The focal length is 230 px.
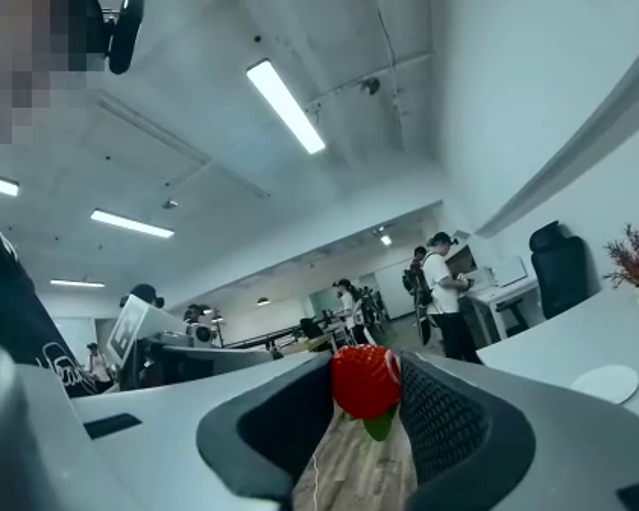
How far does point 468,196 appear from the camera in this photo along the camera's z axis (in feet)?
7.436

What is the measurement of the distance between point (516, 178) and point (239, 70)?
251.7 centimetres

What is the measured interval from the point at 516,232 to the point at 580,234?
2.907 ft

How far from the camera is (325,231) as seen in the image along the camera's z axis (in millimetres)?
3468

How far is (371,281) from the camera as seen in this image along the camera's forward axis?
15.625 feet

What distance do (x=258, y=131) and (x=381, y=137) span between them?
167.2 centimetres

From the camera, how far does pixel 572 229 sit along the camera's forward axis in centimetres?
90.2

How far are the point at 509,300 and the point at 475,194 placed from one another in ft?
4.028

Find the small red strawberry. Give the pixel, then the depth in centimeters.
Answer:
(365, 381), 9.6 centimeters

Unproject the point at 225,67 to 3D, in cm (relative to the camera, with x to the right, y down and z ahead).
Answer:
(-92.8, -166.3, 170.9)

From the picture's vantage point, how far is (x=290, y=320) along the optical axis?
488.0 cm

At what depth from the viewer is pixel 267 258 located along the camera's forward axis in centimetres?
379.0

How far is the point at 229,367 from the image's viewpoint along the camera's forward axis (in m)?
0.180

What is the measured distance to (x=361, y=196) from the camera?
329.5cm

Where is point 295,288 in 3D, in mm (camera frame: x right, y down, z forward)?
(-524, 709, 4942)

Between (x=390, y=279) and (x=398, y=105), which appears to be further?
(x=390, y=279)

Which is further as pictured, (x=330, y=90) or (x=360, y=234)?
(x=360, y=234)

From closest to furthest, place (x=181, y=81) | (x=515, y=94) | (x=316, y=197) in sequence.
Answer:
(x=515, y=94), (x=181, y=81), (x=316, y=197)
